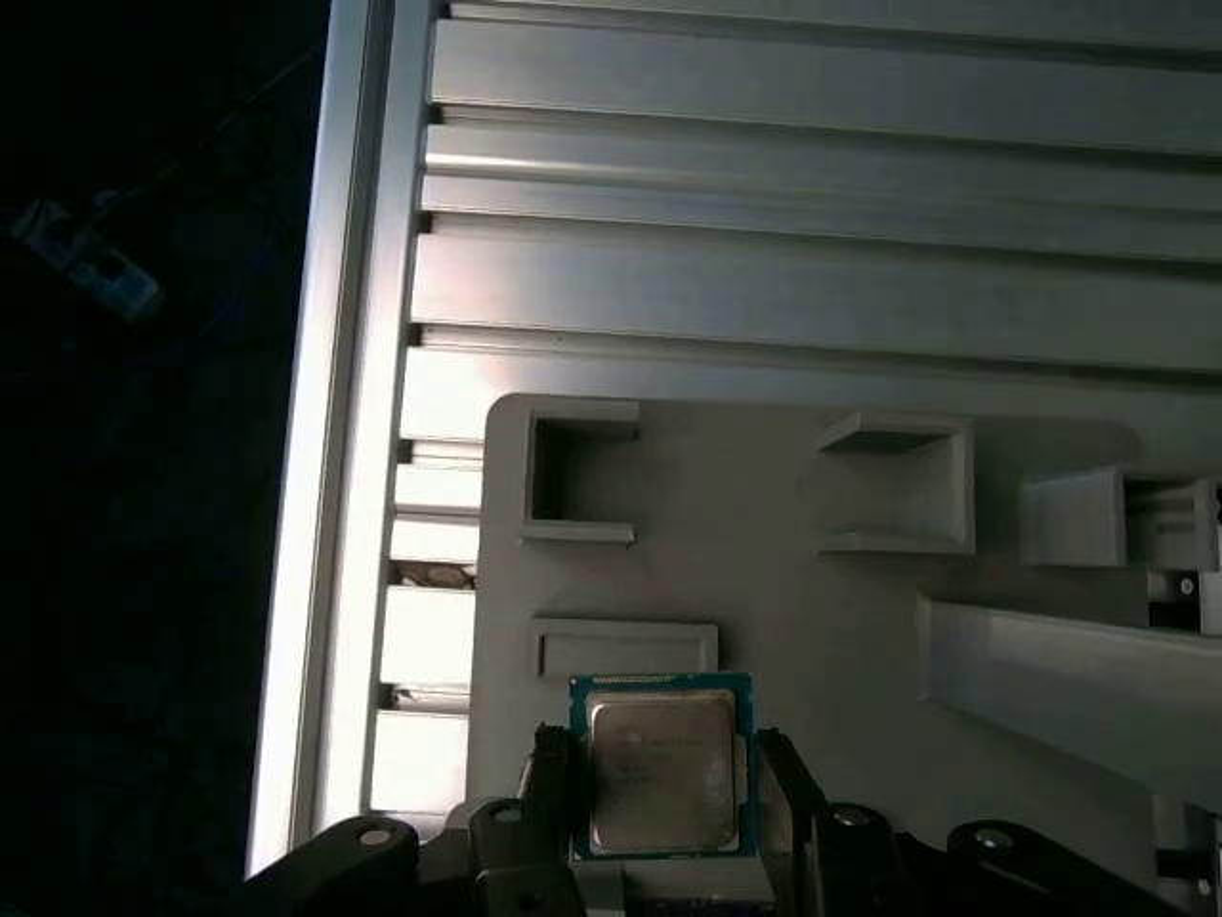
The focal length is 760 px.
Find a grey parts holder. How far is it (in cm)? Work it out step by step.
Pixel: (1104, 516)
Edges: (1117, 565), (1121, 468)
Apparent size = sqrt((1121 - 1117)^2 + (565 - 468)^2) = 97 px
True size: about 2.7 cm
Depth = focal length * true size / apparent size = 760 * 2.7 / 97 = 21.2 cm
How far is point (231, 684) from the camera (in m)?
1.04
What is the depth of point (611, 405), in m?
0.21
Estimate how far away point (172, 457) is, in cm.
106.2
